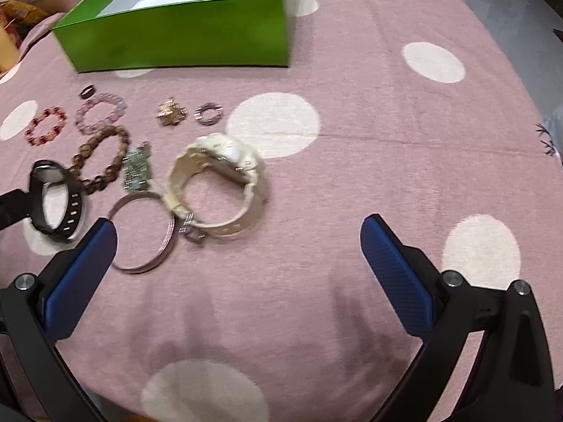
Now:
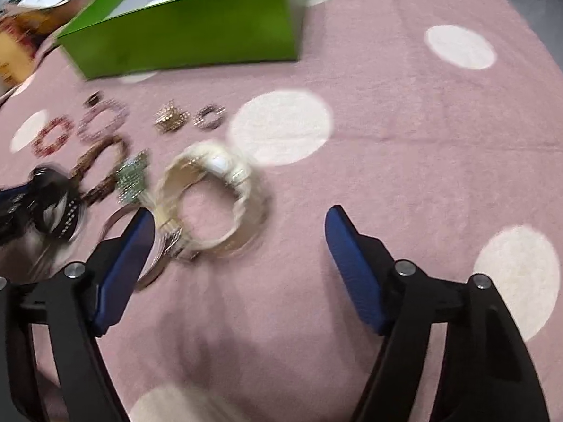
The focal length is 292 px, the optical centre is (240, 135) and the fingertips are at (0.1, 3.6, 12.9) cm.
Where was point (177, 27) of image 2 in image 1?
[174, 28]
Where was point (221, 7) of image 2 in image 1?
[219, 14]
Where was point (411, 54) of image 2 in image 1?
[390, 66]
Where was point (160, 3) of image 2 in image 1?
[160, 5]
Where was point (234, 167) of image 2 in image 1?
[243, 157]
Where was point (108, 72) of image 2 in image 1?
[101, 66]
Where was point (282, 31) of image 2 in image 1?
[276, 39]
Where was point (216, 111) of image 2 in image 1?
[215, 108]
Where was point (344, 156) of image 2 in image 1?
[332, 151]
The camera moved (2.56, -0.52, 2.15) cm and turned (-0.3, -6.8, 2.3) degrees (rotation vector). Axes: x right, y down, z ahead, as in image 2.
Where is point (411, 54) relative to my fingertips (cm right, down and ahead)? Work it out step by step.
Same point in image 1: (390, 66)
Lens distortion: too large to triangulate
Estimated depth ≈ 21.0 cm
Right of the camera ≈ 14.5 cm
Down from the camera ≈ -6.9 cm
From the fingertips = (right, down, depth) − fingertips = (14.5, -6.9, 21.0) − (0.1, 3.6, 12.9) = (14.4, -10.5, 8.1) cm
Between the fingers? no
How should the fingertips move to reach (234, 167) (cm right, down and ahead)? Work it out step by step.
Same point in image 1: (243, 157)
Lens distortion: small
Without the rotation = (243, 157) rotated by (0.3, 6.8, -2.3) degrees = (279, 155)
Shift in x = 279 − 234 = 45 px
Pixels from centre = 279 − 240 = 39 px
Depth = (focal length × move right − pixels from centre × move ahead) ÷ shift = (292 × 2.56 − 39 × 2.15) ÷ 45 = (747.52 − 83.85) ÷ 45 = 663.67 ÷ 45 = 14.7 cm
Right of the camera = (x − centre x) × depth ÷ focal length = (234 − 240) × 14.7 ÷ 292 = -0.3 cm
Down from the camera = (y − centre y) × depth ÷ focal length = (167 − 135) × 14.7 ÷ 292 = 1.6 cm
From the fingertips = (right, down, depth) − fingertips = (-0.3, 1.6, 14.7) − (0.1, 3.6, 12.9) = (-0.4, -2.0, 1.8) cm
Between the fingers? no
